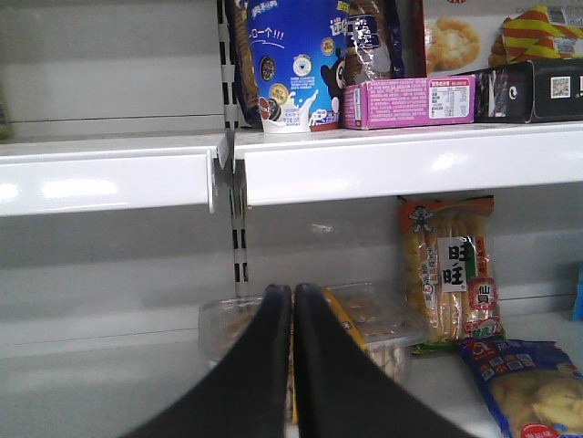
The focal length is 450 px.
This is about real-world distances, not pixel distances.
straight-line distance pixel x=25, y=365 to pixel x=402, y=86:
0.599 m
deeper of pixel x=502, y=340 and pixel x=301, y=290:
pixel x=502, y=340
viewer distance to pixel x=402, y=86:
0.327 m
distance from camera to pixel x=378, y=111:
0.328 m
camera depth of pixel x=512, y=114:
0.299 m
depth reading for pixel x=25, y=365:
0.606 m
